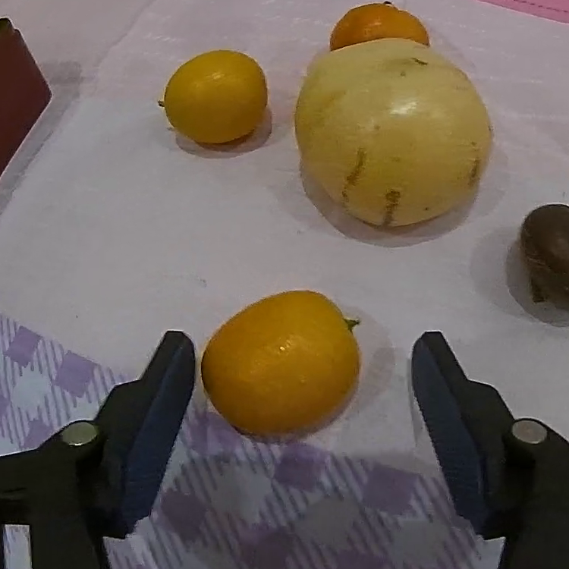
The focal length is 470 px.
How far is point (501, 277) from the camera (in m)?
0.14
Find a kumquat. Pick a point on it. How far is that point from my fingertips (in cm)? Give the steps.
Where the fingertips would meet: pixel (307, 351), depth ≈ 12.9 cm
Kumquat: pixel (280, 361), depth ≈ 10.3 cm
Forward = object depth - fingertip depth = 10.3 - 12.9 = -2.6 cm
Right of the fingertips ≈ -0.6 cm
Down from the fingertips ≈ -0.5 cm
Total distance = sqrt(forward^2 + right^2 + down^2) = sqrt((-2.6)^2 + (-0.6)^2 + (-0.5)^2) = 2.7 cm
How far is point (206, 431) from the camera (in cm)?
12.1
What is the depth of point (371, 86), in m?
0.13
